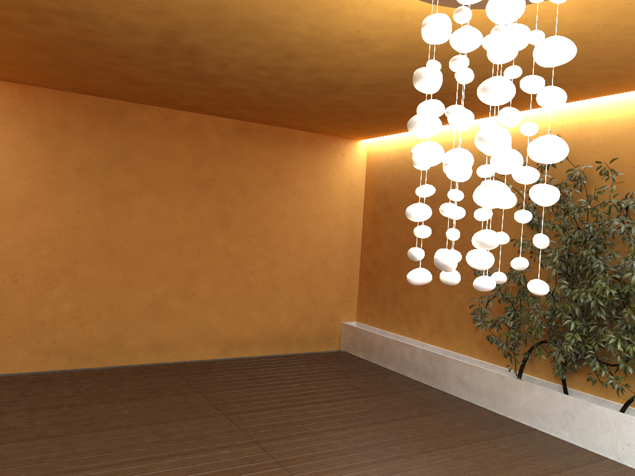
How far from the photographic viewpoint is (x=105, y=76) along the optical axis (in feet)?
16.8

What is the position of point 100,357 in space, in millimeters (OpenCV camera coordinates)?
(-2433, 1347, 6173)

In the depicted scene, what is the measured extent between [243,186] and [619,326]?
14.6 feet

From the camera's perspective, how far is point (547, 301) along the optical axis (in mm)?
4743

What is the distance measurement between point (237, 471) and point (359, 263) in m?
4.50

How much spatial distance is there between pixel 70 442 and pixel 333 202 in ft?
15.1

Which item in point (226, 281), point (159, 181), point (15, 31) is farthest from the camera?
point (226, 281)

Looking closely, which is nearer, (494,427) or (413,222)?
(494,427)

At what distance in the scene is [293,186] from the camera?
7.32m

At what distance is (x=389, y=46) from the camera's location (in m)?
3.80

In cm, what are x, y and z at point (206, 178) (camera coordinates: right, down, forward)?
(-136, -72, 670)

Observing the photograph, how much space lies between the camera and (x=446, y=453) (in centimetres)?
432

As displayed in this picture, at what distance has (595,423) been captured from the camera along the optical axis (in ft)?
14.9

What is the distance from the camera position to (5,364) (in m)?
5.69

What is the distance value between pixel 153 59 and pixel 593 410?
4.63 meters

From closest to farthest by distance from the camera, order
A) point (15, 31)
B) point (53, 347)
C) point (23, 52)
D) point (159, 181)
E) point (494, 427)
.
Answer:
point (15, 31)
point (23, 52)
point (494, 427)
point (53, 347)
point (159, 181)

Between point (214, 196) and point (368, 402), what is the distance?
307 centimetres

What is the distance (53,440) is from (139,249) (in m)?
2.63

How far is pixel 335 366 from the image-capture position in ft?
22.4

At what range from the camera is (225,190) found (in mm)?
6837

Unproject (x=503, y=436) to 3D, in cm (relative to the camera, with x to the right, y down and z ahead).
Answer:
(161, 172, 476)

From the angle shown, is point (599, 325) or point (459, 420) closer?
point (599, 325)

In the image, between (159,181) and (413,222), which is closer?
(159,181)
